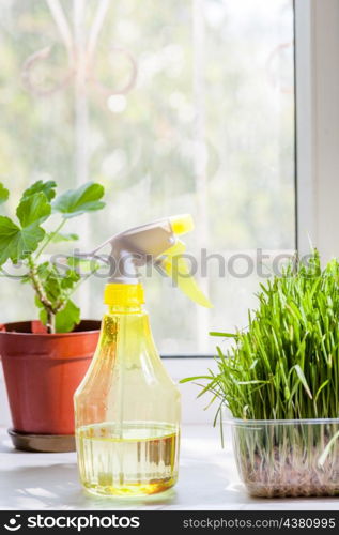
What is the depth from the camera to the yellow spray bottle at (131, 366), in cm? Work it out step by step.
Edge pixels: (166, 219), (113, 496)
Real size across the line of sight ≈ 23.1 cm
Apparent size = √((166 - 113)² + (496 - 219)²) = 282 px
Focal length ≈ 1840 px
Distance from the camera = focal length × real size / apparent size = 1840 × 23.1 / 282 = 150.7 cm
